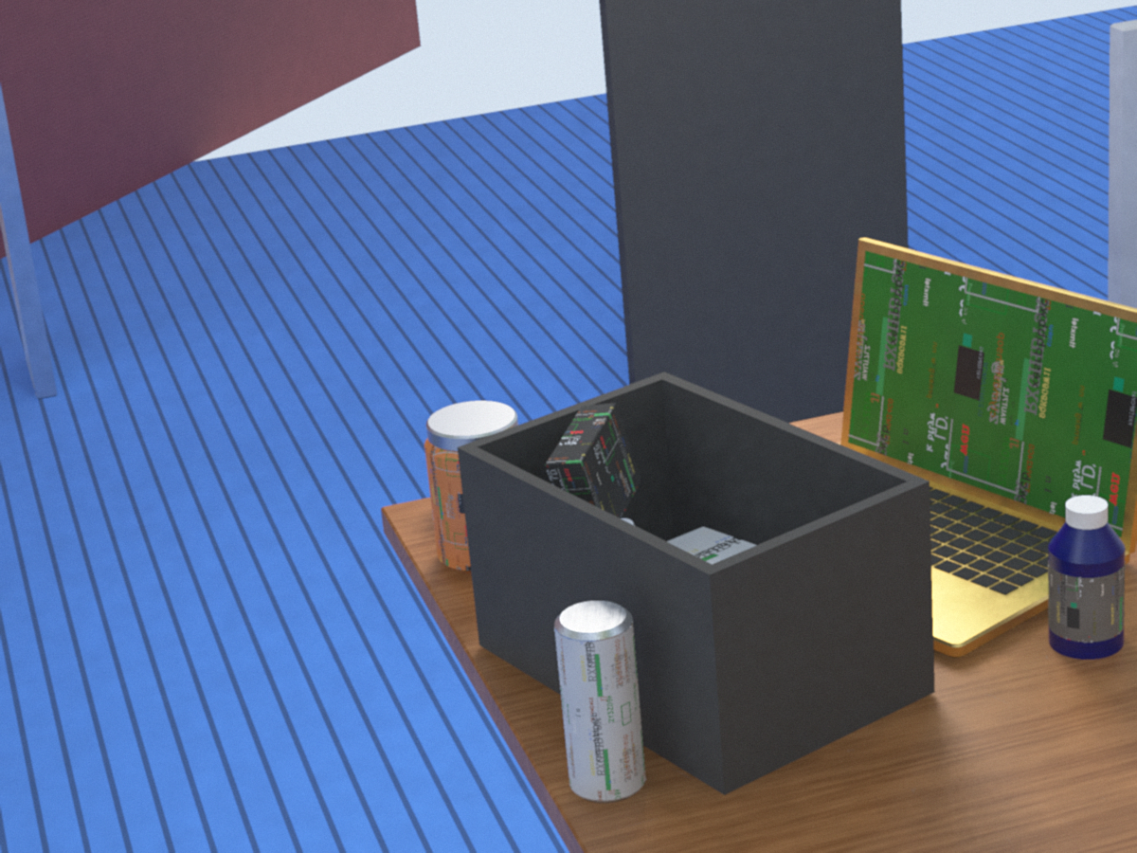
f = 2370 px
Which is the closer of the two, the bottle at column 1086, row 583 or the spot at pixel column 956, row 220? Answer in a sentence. The nearer one is the bottle at column 1086, row 583.
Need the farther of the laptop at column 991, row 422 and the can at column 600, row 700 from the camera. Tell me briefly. Farther: the laptop
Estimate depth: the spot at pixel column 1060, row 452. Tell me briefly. Looks like 192 cm.
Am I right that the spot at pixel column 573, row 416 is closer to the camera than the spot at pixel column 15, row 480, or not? Yes.
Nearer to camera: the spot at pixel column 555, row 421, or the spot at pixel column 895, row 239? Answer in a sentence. It's the spot at pixel column 555, row 421.
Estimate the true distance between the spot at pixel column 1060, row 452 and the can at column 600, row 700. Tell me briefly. Roughly 52 cm.
